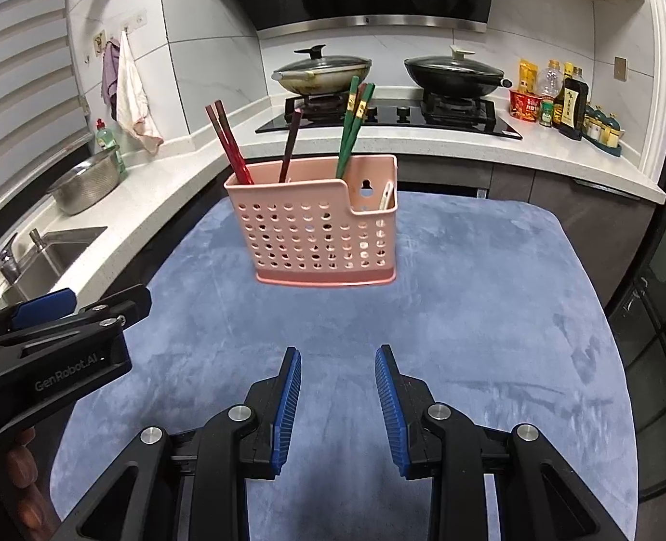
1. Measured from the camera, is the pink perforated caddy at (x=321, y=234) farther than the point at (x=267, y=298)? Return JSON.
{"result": false}
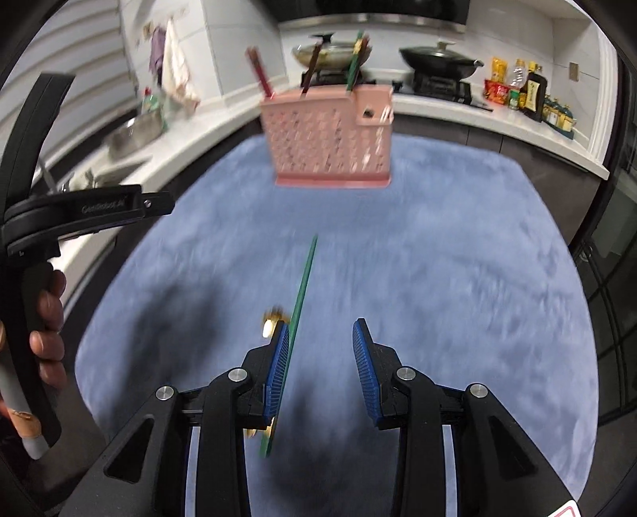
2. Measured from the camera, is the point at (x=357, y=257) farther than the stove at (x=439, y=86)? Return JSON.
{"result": false}
